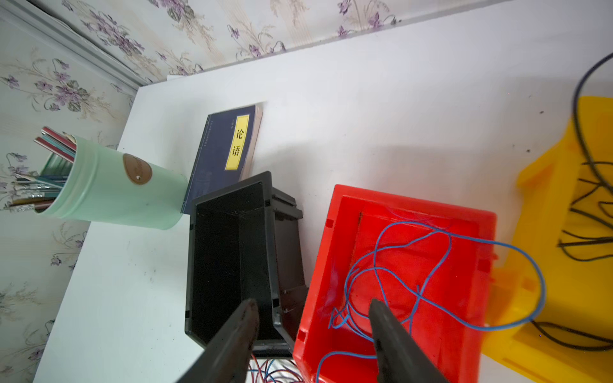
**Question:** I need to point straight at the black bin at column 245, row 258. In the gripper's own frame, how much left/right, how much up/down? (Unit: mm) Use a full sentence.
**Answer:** Aligning the claw with the black bin at column 245, row 258 in the gripper frame takes 92 mm left and 131 mm down.

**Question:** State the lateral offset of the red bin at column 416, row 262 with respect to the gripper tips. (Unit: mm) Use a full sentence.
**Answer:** The arm's lateral step to align the jaws with the red bin at column 416, row 262 is 109 mm right.

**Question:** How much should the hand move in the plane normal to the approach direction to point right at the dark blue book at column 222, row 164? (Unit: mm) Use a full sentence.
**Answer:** The in-plane displacement from the gripper axis to the dark blue book at column 222, row 164 amounts to 151 mm left and 39 mm down.

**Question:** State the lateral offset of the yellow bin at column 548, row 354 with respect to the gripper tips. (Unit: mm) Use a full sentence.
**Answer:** The arm's lateral step to align the jaws with the yellow bin at column 548, row 354 is 159 mm right.

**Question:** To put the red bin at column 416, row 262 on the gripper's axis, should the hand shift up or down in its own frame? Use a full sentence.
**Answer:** In the tool frame, pointing straight at the red bin at column 416, row 262 requires the gripper to move down.

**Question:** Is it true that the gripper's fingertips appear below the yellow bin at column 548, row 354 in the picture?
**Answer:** No.

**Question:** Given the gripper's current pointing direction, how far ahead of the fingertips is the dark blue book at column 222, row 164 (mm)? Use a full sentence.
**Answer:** Along the tool axis, the dark blue book at column 222, row 164 sits beyond the tool tip by 284 mm.

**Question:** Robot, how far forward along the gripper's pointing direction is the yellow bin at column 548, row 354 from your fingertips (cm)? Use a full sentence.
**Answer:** Along where the gripper points, the separation between its tips and the yellow bin at column 548, row 354 is 2.1 cm.

